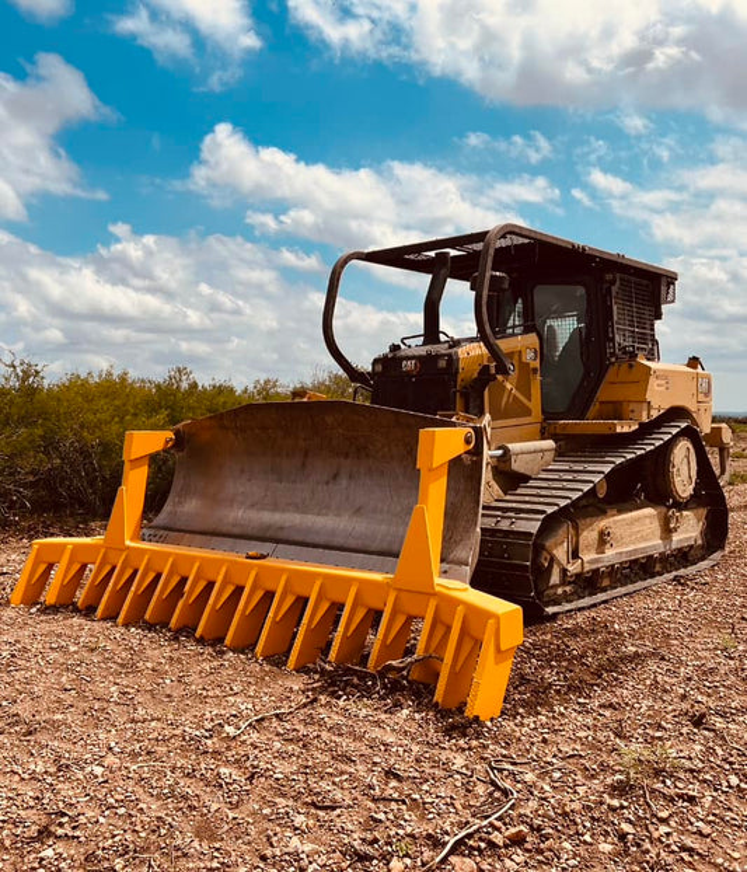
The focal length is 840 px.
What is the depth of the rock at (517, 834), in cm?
284.0
